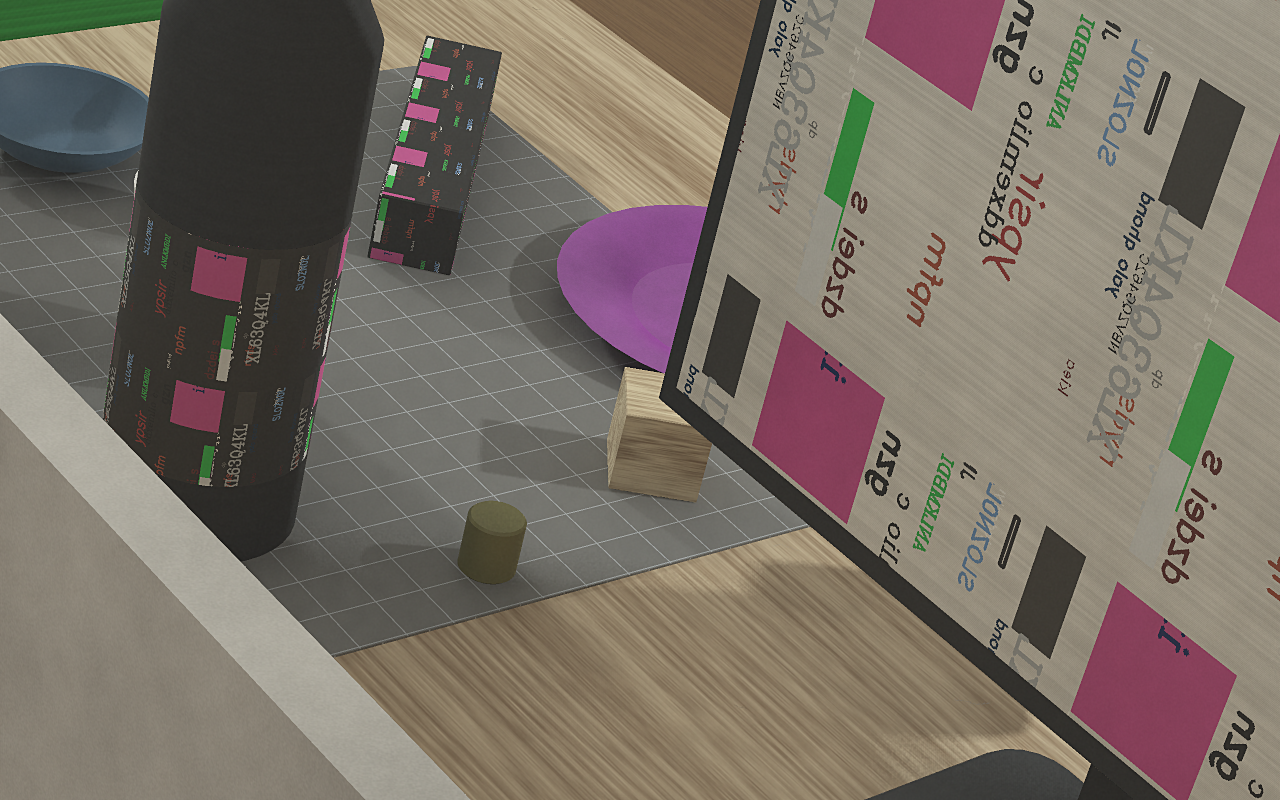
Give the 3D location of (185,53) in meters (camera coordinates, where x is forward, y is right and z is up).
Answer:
(1.176, -0.175, 0.133)

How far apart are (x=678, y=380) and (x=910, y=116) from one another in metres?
0.189

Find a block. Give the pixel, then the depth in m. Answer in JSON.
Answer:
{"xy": [653, 443], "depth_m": 1.390}

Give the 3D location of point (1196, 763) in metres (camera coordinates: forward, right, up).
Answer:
(1.105, 0.201, -0.131)

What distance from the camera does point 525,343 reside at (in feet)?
4.908

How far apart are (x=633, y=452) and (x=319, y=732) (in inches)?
30.13

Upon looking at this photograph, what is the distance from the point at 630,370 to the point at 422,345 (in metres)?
0.118

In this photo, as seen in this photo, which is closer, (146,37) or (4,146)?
(4,146)

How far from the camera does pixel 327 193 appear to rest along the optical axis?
1210 mm

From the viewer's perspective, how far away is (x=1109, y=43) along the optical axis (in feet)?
3.512

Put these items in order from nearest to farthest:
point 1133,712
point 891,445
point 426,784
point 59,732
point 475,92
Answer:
1. point 426,784
2. point 59,732
3. point 1133,712
4. point 891,445
5. point 475,92

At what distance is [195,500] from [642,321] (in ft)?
1.082

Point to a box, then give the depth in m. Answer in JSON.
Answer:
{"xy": [435, 156], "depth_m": 1.559}

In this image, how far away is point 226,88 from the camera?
117.2 centimetres

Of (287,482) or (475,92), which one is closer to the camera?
(287,482)

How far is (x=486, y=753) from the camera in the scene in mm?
1224

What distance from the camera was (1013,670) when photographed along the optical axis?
1169 millimetres

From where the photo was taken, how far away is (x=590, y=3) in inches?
138.92

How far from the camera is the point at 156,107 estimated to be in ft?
3.940
